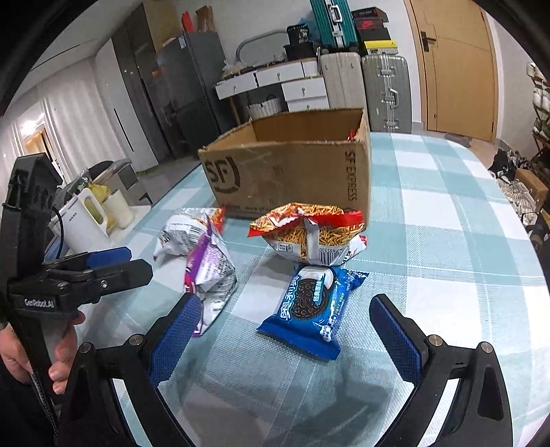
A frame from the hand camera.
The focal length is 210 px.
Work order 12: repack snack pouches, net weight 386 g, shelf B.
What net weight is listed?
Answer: 386 g
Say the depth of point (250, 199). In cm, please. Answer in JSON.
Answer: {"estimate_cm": 27.3}
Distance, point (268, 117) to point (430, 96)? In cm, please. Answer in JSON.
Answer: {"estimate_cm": 223.2}
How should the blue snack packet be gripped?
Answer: Gently, to avoid crushing the contents
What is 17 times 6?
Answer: 102
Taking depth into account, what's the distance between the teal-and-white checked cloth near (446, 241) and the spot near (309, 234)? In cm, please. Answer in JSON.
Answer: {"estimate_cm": 17.5}
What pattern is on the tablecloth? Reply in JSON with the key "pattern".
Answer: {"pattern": "checked"}
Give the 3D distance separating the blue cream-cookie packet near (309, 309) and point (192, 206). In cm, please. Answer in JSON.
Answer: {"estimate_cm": 30.2}
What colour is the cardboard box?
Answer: The cardboard box is brown.
